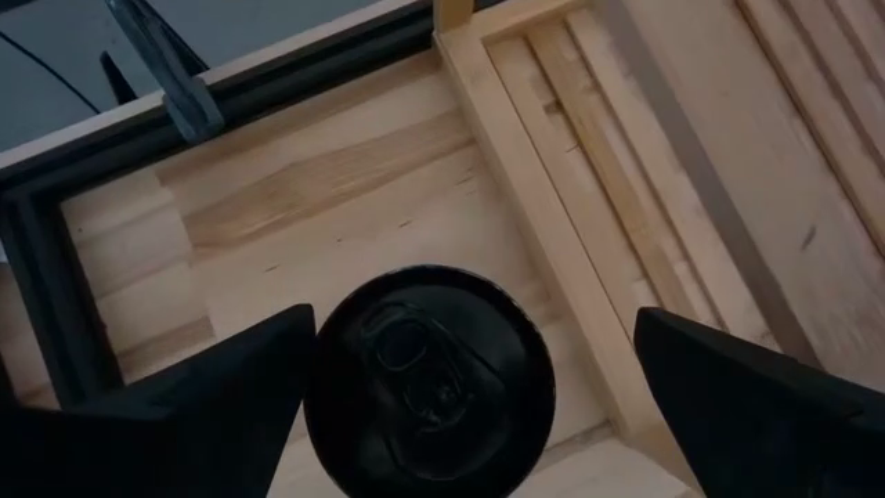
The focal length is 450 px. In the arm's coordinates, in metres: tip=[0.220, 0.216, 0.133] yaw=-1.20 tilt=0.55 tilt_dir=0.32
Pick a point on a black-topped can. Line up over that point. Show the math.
Black-topped can: at (430, 383)
Where the gripper would land: (486, 331)
Gap right in the picture ≈ -0.013 m
Gap up in the picture ≈ -0.011 m
Picture right, in the arm's axes = (cos(yaw), sin(yaw)) = (cos(-1.20), sin(-1.20)) = (0.362, -0.932)
Picture up, in the arm's axes = (-sin(yaw), cos(yaw)) = (0.932, 0.362)
Move = gap right × picture right + gap up × picture up = -0.013 × (0.362, -0.932) + (-0.011) × (0.932, 0.362) = (-0.015, 0.008) m
Goal = tip + move = (0.220, 0.216) + (-0.015, 0.008) = (0.205, 0.224) m
Length of the move = √((-0.015)² + 0.008²) = 0.017 m
Already lined up (within 0.02 m)? 0.017 < 0.02, so yes
